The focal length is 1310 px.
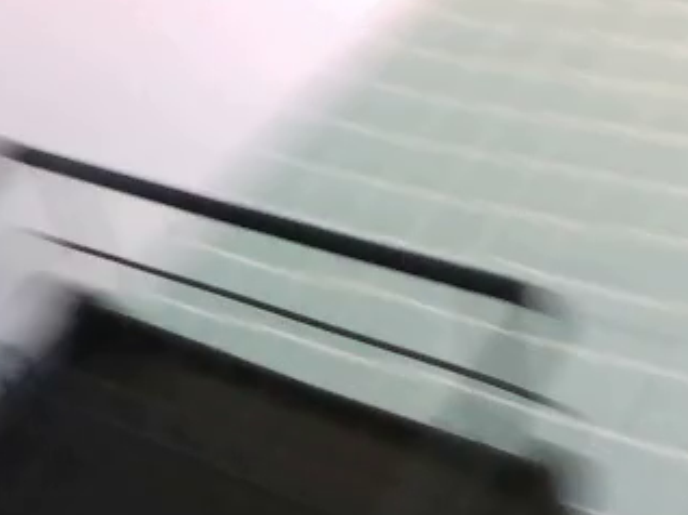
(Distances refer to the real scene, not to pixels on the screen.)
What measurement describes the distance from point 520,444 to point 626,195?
9.48 inches

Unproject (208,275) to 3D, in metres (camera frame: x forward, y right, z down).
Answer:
(0.809, -0.083, 0.011)

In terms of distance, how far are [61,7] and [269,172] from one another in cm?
24.3

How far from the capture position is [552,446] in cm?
65.7

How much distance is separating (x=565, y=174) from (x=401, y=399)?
244 mm

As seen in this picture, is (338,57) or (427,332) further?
(338,57)

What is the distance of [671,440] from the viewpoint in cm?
65.5

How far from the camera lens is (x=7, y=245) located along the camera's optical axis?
27.43 inches

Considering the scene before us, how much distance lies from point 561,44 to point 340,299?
1.128 feet

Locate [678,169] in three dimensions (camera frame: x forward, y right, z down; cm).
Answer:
(85.7, 20.8, -5.4)

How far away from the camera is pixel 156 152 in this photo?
31.39 inches

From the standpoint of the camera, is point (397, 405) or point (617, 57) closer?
point (397, 405)

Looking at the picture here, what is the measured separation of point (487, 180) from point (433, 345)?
18.0 cm

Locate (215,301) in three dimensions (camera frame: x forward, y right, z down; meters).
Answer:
(0.787, -0.077, 0.026)

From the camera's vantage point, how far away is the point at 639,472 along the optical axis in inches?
25.16

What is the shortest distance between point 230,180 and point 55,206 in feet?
0.562

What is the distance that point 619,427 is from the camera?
0.666 m

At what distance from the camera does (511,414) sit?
676 millimetres

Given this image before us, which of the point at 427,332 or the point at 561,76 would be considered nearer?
the point at 427,332

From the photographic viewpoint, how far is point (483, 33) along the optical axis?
104.5 centimetres

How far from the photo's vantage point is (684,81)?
3.111ft
